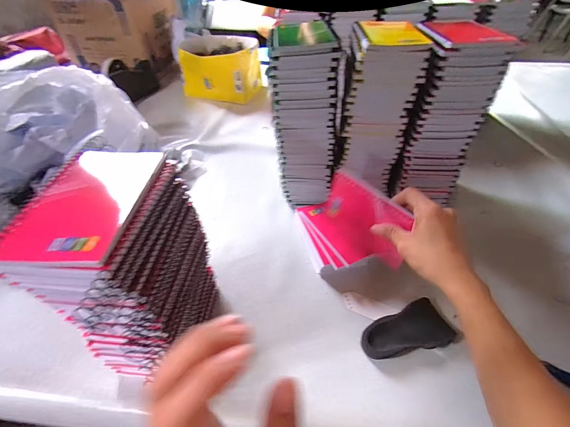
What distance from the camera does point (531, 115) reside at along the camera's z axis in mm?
775

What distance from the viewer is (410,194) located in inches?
13.07

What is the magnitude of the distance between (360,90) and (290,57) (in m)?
0.11

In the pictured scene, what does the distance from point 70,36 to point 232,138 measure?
0.69 meters

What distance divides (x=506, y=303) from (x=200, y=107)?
85.9 cm

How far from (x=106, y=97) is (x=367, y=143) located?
1.369 ft

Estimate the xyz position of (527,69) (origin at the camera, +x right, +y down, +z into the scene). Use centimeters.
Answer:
(93.4, -55.4, 112.5)

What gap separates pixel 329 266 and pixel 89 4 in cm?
103.2

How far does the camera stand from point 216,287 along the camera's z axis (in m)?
0.43

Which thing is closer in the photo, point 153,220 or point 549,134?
point 153,220

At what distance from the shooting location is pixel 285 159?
19.88 inches

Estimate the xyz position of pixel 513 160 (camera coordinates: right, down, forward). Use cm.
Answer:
(49.5, -11.6, 63.4)

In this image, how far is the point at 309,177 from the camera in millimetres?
526

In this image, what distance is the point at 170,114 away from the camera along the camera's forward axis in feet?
2.73

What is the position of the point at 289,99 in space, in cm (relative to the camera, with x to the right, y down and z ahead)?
(0.6, -16.4, 41.9)

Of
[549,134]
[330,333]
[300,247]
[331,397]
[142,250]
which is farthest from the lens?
[549,134]

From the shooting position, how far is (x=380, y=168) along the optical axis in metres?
0.51

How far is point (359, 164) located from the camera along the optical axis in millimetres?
505

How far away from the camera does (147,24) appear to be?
91.3cm

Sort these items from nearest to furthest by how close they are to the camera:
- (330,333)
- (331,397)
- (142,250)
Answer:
(142,250)
(331,397)
(330,333)

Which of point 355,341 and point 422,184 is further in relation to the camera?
point 422,184

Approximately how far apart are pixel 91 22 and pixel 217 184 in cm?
74.8

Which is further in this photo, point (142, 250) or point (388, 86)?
point (388, 86)
